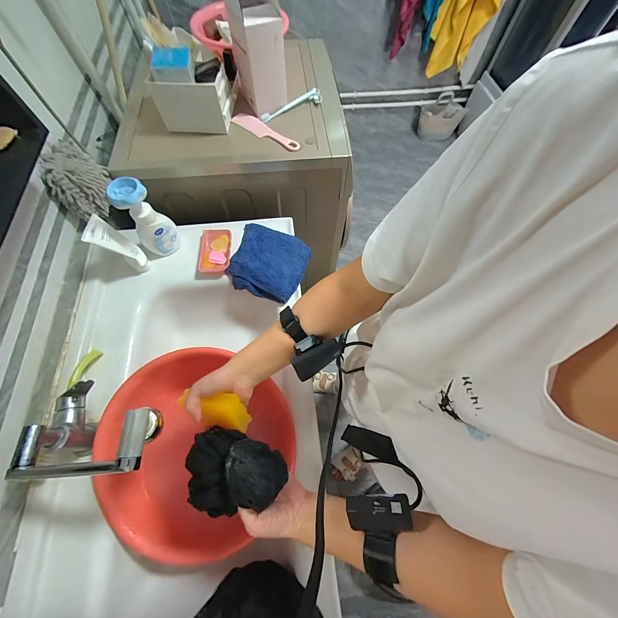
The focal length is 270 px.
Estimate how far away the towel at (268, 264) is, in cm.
67.4
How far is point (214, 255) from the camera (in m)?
0.674
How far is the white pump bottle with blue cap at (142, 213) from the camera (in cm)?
61.7
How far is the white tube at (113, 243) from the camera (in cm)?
61.1
